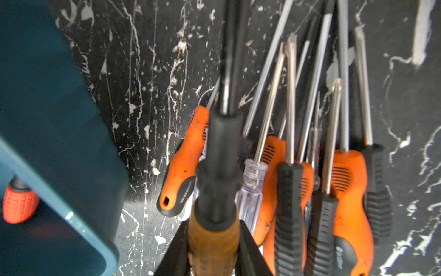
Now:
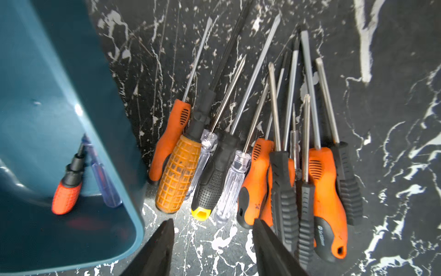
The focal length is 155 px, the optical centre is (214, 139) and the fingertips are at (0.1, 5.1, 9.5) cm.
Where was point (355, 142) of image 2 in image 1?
[390, 144]
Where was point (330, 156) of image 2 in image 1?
[361, 163]
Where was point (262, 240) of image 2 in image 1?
out of view
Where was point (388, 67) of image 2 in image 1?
out of view
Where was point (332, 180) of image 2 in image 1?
[361, 194]
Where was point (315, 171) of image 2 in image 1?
[340, 181]
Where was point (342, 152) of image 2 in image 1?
[376, 158]
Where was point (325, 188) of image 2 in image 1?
[351, 204]
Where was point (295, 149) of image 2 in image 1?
[314, 151]
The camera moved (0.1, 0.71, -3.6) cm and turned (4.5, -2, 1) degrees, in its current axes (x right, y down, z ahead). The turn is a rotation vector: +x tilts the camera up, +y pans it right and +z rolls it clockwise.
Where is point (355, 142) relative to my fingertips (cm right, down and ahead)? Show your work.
Match in image 1: (390, 144)
Lens distortion: small
Without the rotation = (390, 144) rotated by (-4.5, 2, -1) degrees = (404, 153)
Parallax in x = 404 − 355 = 49 px
Pixels from centre = 404 − 214 = 190 px
Depth = (focal length × move right − pixels from centre × move ahead) / parallax = (155 × 0.1 − 190 × (-3.6)) / 49 = (15.5 − (-684)) / 49 = 699.5 / 49 = 14.3 cm
Right of the camera = (x − centre x) × depth / focal length = (355 − 214) × 14.3 / 155 = 13.0 cm
Down from the camera = (y − centre y) × depth / focal length = (142 − 139) × 14.3 / 155 = 0.3 cm
From the fingertips = (right, down, depth) − fingertips = (13.0, 0.3, 14.3) − (0.1, 5.1, 9.5) = (12.9, -4.8, 4.8) cm
Between the fingers? no
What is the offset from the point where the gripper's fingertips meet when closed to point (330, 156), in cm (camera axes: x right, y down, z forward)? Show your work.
Match in image 1: (361, 163)
Lens distortion: small
Without the rotation = (361, 163) rotated by (-4.5, 2, -1) degrees = (375, 174)
Parallax in x = 375 − 330 = 45 px
Pixels from centre = 375 − 214 = 161 px
Depth = (focal length × move right − pixels from centre × move ahead) / parallax = (155 × 0.1 − 161 × (-3.6)) / 45 = (15.5 − (-579.6)) / 45 = 595.1 / 45 = 13.2 cm
Right of the camera ≈ 10.0 cm
Down from the camera ≈ 1.3 cm
From the fingertips = (right, down, depth) − fingertips = (10.0, 1.3, 13.2) − (0.1, 5.1, 9.5) = (9.9, -3.8, 3.7) cm
Between the fingers? no
